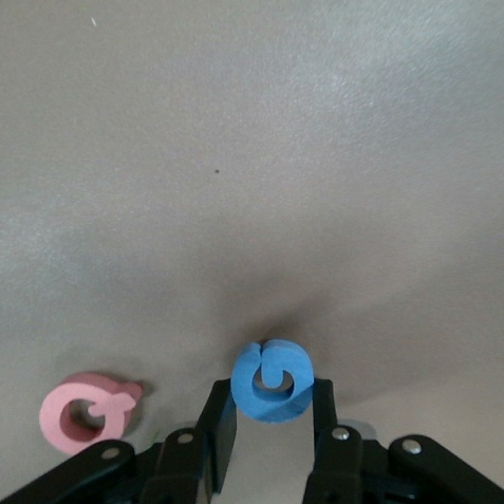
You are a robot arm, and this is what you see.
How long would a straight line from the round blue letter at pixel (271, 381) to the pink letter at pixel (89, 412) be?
roughly 7.4cm

